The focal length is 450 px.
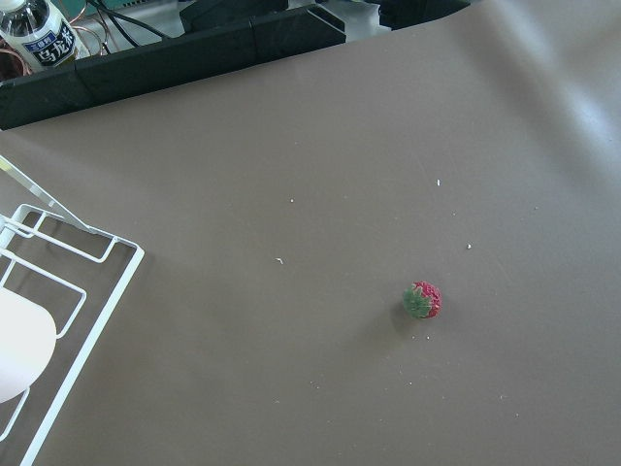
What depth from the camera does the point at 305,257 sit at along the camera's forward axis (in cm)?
42.3

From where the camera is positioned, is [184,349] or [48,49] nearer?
[184,349]

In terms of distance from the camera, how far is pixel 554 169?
1.492ft

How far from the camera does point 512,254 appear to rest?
16.55 inches

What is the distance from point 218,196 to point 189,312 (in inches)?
4.62

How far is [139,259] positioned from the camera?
420mm

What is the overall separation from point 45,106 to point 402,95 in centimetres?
38.2

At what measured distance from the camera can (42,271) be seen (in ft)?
1.162

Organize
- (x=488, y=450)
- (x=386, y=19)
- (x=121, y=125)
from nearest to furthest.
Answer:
1. (x=488, y=450)
2. (x=121, y=125)
3. (x=386, y=19)

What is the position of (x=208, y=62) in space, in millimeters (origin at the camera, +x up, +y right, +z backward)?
(189, -112, -493)

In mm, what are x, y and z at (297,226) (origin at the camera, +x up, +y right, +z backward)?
(9, -13, -435)

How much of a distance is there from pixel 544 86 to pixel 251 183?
1.107ft

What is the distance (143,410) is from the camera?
37.3 cm

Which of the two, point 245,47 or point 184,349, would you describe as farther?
point 245,47

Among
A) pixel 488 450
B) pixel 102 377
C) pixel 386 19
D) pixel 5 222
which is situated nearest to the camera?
pixel 488 450

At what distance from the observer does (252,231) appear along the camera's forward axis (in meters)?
0.433

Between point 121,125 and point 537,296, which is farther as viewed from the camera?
point 121,125

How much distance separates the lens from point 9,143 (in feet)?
1.567

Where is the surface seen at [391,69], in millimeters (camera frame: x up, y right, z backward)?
(187, 90, -507)

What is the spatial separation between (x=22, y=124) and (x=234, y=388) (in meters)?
0.367

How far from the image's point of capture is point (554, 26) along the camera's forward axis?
20.81 inches

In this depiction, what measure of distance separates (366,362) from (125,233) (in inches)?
10.08

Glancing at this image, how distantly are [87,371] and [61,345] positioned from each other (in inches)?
1.36
